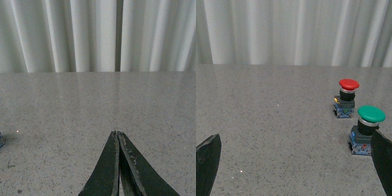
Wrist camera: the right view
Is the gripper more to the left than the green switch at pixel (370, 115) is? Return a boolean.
True
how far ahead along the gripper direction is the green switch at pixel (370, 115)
Approx. 136 millimetres.
